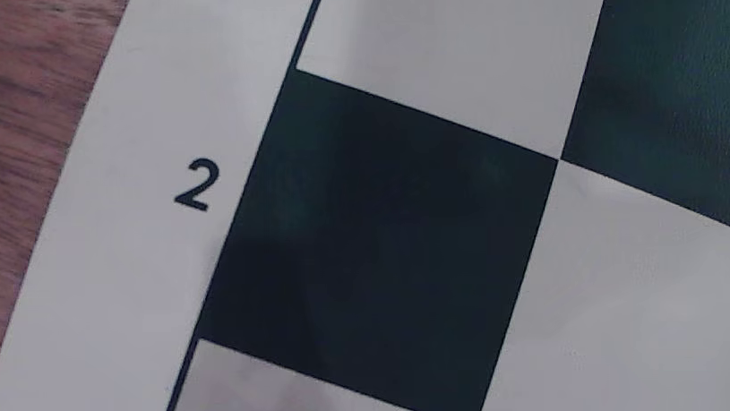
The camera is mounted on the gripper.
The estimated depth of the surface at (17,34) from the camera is 143mm.
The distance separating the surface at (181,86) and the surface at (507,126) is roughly 43mm.
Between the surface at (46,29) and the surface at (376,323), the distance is 60mm.
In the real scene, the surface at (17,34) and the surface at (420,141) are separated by 56mm, point to point.
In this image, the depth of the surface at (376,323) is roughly 138mm.
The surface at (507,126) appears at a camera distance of 144mm.
